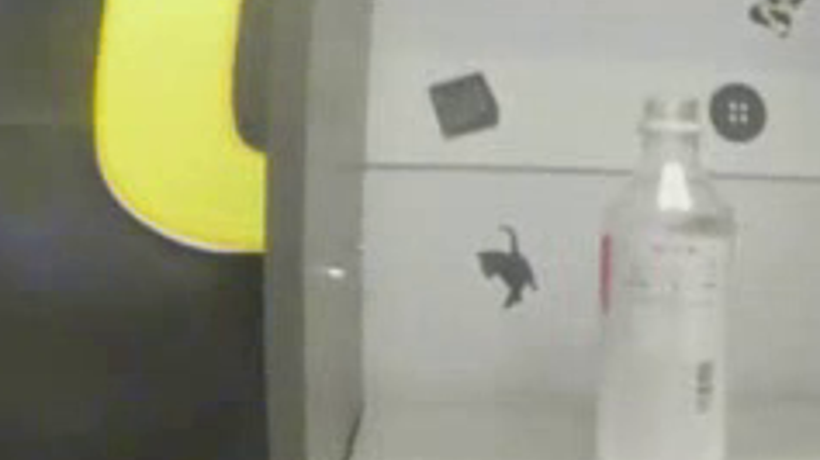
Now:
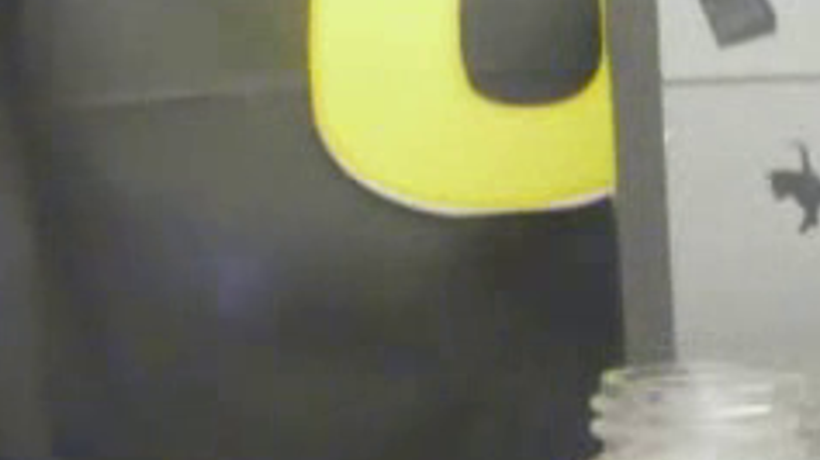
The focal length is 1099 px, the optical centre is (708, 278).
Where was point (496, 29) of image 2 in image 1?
[262, 78]
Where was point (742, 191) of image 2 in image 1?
[451, 269]
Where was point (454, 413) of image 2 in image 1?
[199, 428]
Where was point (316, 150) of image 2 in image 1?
[94, 181]
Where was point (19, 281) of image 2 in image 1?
out of view
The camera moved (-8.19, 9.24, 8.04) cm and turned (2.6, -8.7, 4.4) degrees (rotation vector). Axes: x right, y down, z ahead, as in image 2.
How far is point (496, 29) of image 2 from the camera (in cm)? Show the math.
In image 1: (262, 78)
Lens distortion: too large to triangulate
Depth ≈ 79.3 cm
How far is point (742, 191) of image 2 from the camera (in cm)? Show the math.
In image 1: (451, 269)
Lens distortion: too large to triangulate
Depth ≈ 64.0 cm
